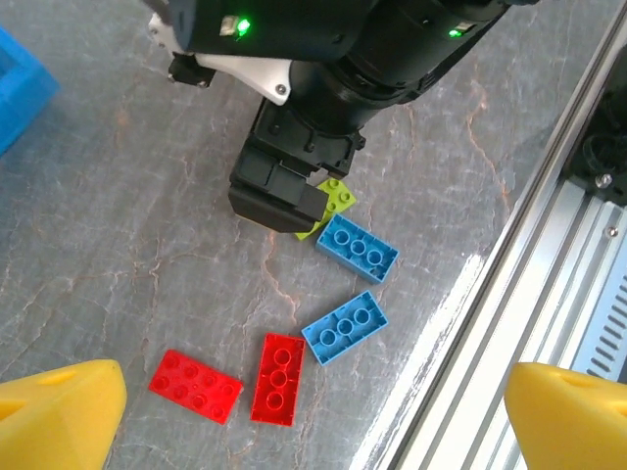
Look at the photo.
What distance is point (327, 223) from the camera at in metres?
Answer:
0.347
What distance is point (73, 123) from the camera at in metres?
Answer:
0.357
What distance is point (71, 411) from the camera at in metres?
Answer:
0.074
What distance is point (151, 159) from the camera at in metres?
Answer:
0.354
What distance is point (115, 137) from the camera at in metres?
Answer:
0.356
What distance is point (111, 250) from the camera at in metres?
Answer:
0.328
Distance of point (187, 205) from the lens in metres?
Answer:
0.344
